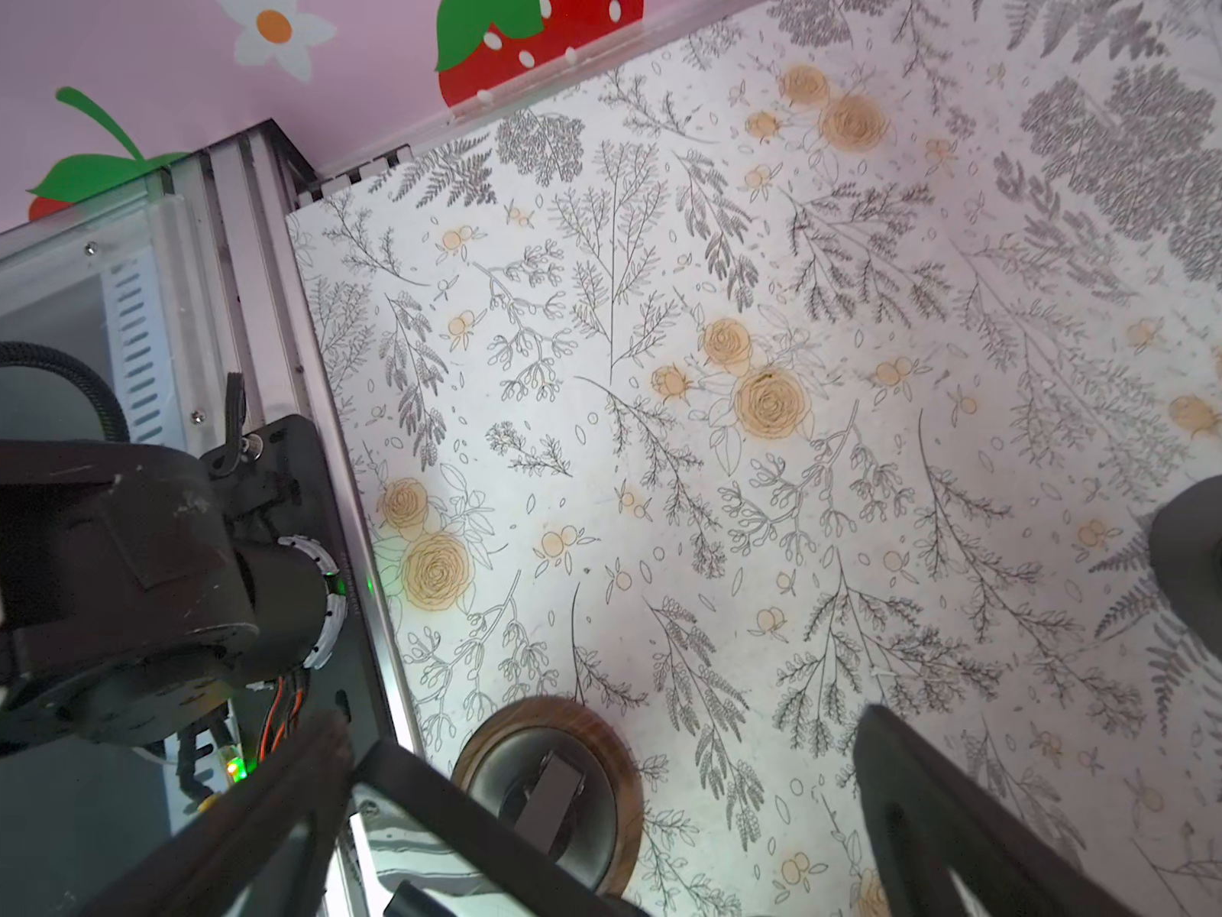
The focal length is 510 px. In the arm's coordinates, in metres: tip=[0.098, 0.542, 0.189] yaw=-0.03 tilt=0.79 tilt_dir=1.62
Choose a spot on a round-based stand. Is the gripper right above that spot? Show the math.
Round-based stand: pixel (1189, 581)
Spot straight below the gripper: (632, 674)
Offset right in the image ≈ 0.266 m
Offset up in the image ≈ 0.042 m
Image right, in the arm's axes = (cos(yaw), sin(yaw)) = (cos(-0.03), sin(-0.03)) = (1.000, -0.030)
Image up, in the arm's axes = (-sin(yaw), cos(yaw)) = (0.030, 1.000)
Move = offset right * image right + offset up * image up = 0.266 * (1.000, -0.030) + 0.042 * (0.030, 1.000) = (0.267, 0.034) m
Target = tip + move = (0.098, 0.542) + (0.267, 0.034) = (0.365, 0.576) m
Distance to move = sqrt(0.267^2 + 0.034^2) = 0.269 m
Lined up (within 0.02 m)? 0.269 >= 0.02, so no
